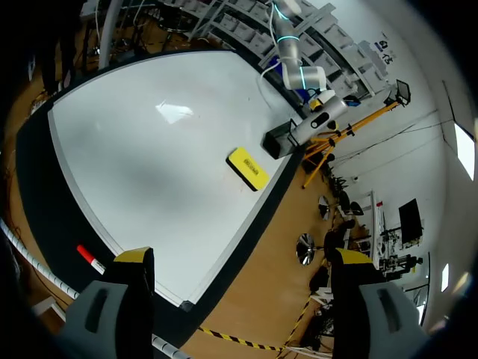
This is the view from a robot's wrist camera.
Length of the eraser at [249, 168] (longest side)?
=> 11.4 cm.
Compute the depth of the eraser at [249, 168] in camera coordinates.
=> 37.0 cm.
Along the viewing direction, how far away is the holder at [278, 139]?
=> 43.3 cm.
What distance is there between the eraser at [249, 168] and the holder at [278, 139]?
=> 14.1 cm.
